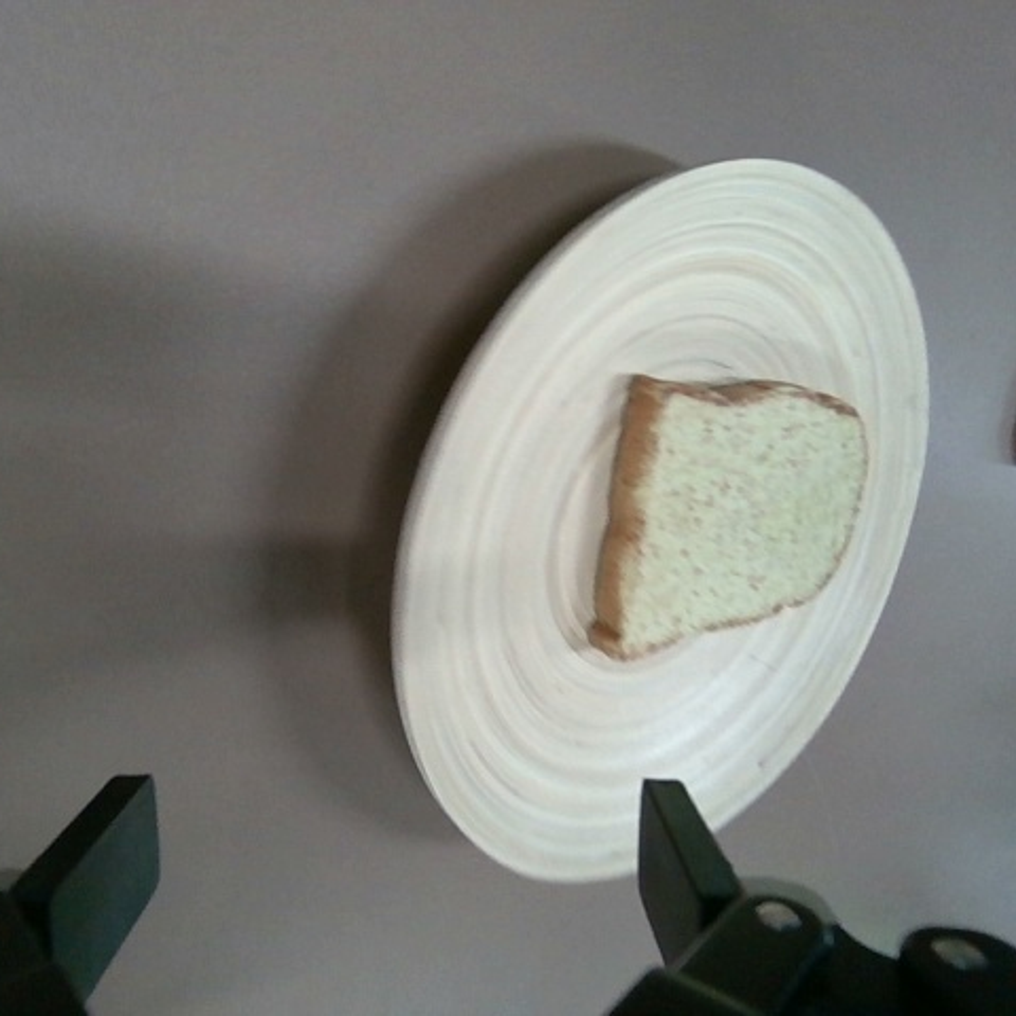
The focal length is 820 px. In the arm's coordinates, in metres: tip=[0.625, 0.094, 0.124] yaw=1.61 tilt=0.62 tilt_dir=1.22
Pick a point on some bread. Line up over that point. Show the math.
Bread: pixel (735, 477)
Spot straight below the gripper: (201, 615)
Gap right in the picture ≈ 0.222 m
Gap up in the picture ≈ 0.016 m
Picture right, in the arm's axes = (cos(yaw), sin(yaw)) = (cos(1.61), sin(1.61)) = (-0.039, 0.999)
Picture up, in the arm's axes = (-sin(yaw), cos(yaw)) = (-0.999, -0.039)
Move = gap right × picture right + gap up × picture up = 0.222 × (-0.039, 0.999) + 0.016 × (-0.999, -0.039) = (-0.025, 0.221) m
Target = tip + move = (0.625, 0.094) + (-0.025, 0.221) = (0.600, 0.315) m
Length of the move = √((-0.025)² + 0.221²) = 0.222 m
Lined up before the move (within 0.02 m)? 0.222 ≥ 0.02, so no
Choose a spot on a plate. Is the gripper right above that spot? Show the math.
Plate: pixel (746, 269)
Spot straight below the gripper: (201, 615)
Gap right in the picture ≈ 0.221 m
Gap up in the picture ≈ 0.101 m
Picture right, in the arm's axes = (cos(yaw), sin(yaw)) = (cos(1.61), sin(1.61)) = (-0.039, 0.999)
Picture up, in the arm's axes = (-sin(yaw), cos(yaw)) = (-0.999, -0.039)
Move = gap right × picture right + gap up × picture up = 0.221 × (-0.039, 0.999) + 0.101 × (-0.999, -0.039) = (-0.110, 0.217) m
Target = tip + move = (0.625, 0.094) + (-0.110, 0.217) = (0.515, 0.311) m
Length of the move = √((-0.110)² + 0.217²) = 0.243 m
Lined up (within 0.02 m)? 0.243 ≥ 0.02, so no
